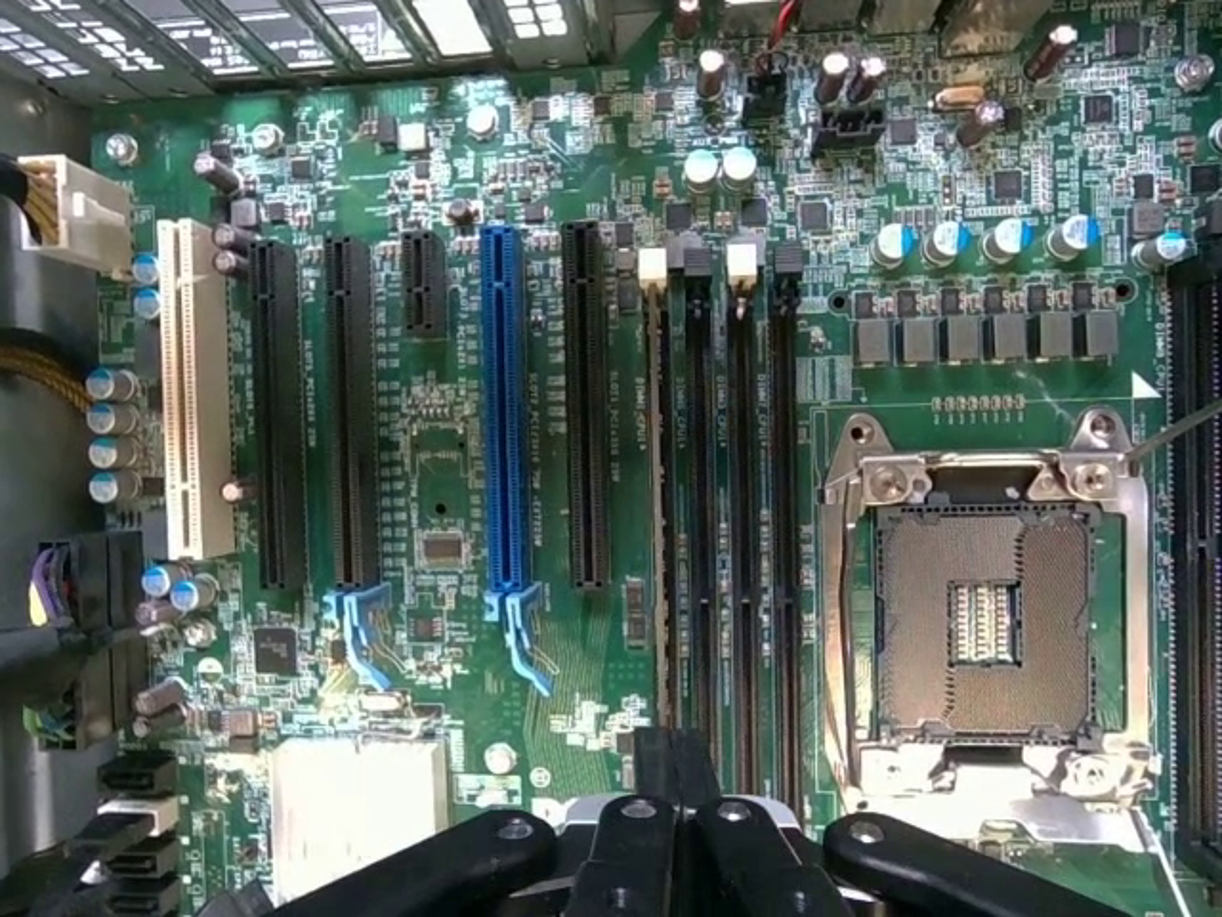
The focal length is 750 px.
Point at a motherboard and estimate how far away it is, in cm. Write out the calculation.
Pixel: (707, 381)
Opposite edges: (96, 459), (1169, 457)
Size in pixels = √((1169 − 96)² + (459 − 457)²) = 1073 px
Physical size ≈ 27.1 cm
Distance from the camera = focal length × physical size ÷ size in pixels = 750 × 27.1 ÷ 1073 = 18.9 cm
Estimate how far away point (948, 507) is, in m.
0.182
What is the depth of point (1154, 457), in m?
0.179
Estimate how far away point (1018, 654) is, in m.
0.182
